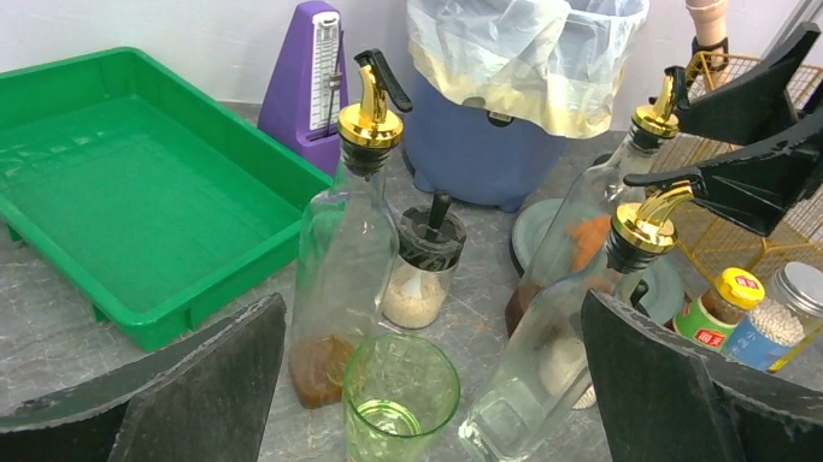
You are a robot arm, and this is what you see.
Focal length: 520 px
> Applying a synthetic depth-of-field filter focused right near the lens, which would lose less detail, the shaker located at (x=430, y=230) or the bottle located at (x=348, y=231)?
The bottle
> Towing the bottle located at (x=348, y=231) and the shaker located at (x=430, y=230) away from the lens together, is the bottle located at (x=348, y=231) the trailing one?
Yes
